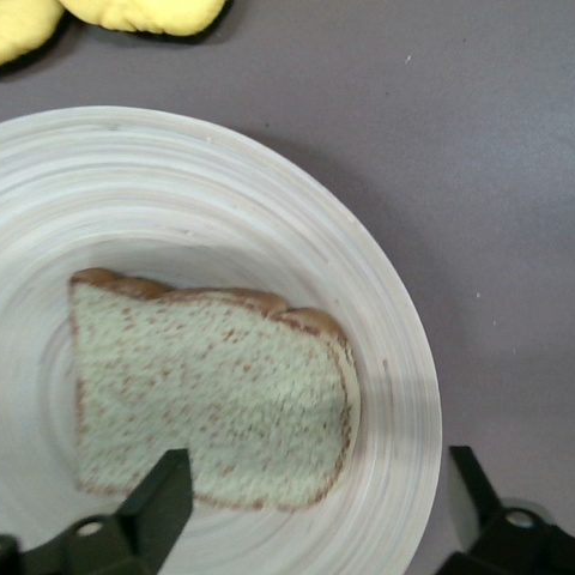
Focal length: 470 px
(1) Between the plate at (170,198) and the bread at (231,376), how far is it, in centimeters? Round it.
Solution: Close to 8 cm.
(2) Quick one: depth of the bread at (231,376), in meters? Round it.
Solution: Roughly 0.21 m from the viewpoint.
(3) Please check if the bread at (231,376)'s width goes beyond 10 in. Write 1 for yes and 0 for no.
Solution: 0
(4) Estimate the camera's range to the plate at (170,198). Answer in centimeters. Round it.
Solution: 20 cm, roughly.
